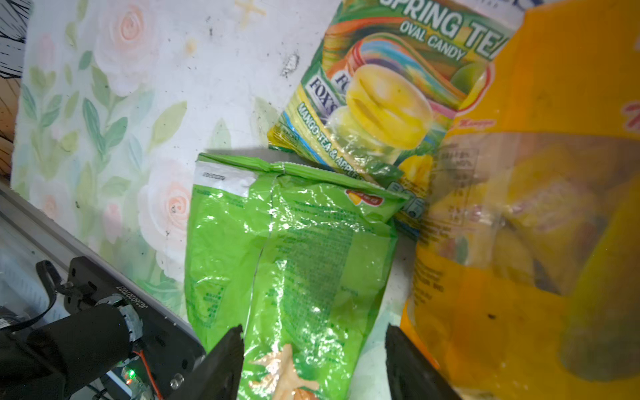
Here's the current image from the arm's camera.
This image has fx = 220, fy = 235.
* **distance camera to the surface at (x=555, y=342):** 7 cm
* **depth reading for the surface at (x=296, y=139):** 15 cm
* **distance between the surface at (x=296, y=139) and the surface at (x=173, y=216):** 15 cm
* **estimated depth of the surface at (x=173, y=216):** 22 cm
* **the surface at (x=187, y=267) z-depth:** 17 cm
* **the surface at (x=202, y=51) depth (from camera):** 20 cm
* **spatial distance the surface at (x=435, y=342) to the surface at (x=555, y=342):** 4 cm
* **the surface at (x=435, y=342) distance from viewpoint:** 9 cm
